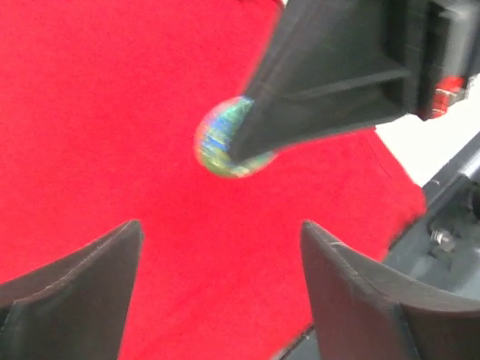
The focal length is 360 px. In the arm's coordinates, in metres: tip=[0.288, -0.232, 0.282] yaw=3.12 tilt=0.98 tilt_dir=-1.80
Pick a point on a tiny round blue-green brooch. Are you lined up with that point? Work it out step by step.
Tiny round blue-green brooch: pixel (217, 130)
Where the gripper would land, going straight down: (158, 218)
Offset right in the picture ≈ 0.000 m
Offset up in the picture ≈ 0.043 m
Picture right, in the arm's axes = (cos(yaw), sin(yaw)) = (cos(3.12), sin(3.12)) = (-1.000, 0.022)
Picture up, in the arm's axes = (-sin(yaw), cos(yaw)) = (-0.022, -1.000)
Move = offset right · picture right + offset up · picture up = 0.000 · (-1.000, 0.022) + 0.043 · (-0.022, -1.000) = (-0.001, -0.043) m
Target = tip + move = (0.288, -0.232) + (-0.001, -0.043) = (0.287, -0.275) m
Distance to move = √((-0.001)² + (-0.043)²) = 0.043 m
Lined up (within 0.02 m)? 0.043 ≥ 0.02, so no
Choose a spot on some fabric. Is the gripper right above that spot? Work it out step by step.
Fabric: pixel (85, 69)
Where the gripper would land, going straight down: (158, 218)
Offset right in the picture ≈ -0.083 m
Offset up in the picture ≈ 0.161 m
Picture right, in the arm's axes = (cos(yaw), sin(yaw)) = (cos(3.12), sin(3.12)) = (-1.000, 0.022)
Picture up, in the arm's axes = (-sin(yaw), cos(yaw)) = (-0.022, -1.000)
Move = offset right · picture right + offset up · picture up = -0.083 · (-1.000, 0.022) + 0.161 · (-0.022, -1.000) = (0.079, -0.163) m
Target = tip + move = (0.288, -0.232) + (0.079, -0.163) = (0.367, -0.395) m
Distance to move = √(0.079² + (-0.163)²) = 0.181 m
Lined up (within 0.02 m)? 0.181 ≥ 0.02, so no
